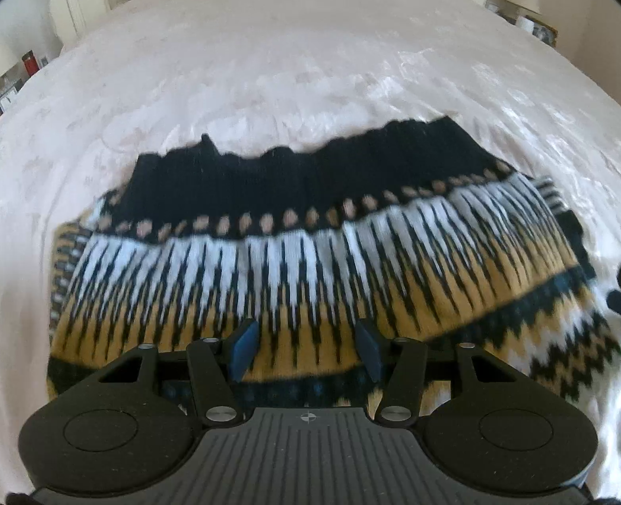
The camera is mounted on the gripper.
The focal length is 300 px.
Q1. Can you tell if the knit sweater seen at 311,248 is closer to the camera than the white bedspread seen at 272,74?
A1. Yes

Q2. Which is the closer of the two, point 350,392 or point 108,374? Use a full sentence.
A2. Between point 350,392 and point 108,374, the one that comes first in depth is point 108,374.

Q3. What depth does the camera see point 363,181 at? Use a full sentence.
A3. In this image, the depth of point 363,181 is roughly 19 cm.

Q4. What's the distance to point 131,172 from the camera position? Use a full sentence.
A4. Along the camera's viewing axis, point 131,172 is 21 cm out.

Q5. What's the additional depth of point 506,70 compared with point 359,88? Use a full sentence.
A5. With point 359,88 set to zero depth, point 506,70 sits at 7 cm.

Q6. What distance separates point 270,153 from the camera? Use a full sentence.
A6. The camera depth at point 270,153 is 21 cm.

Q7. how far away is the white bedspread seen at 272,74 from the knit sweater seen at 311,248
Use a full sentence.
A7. A straight line from the knit sweater seen at 311,248 to the white bedspread seen at 272,74 would be 25 cm long.

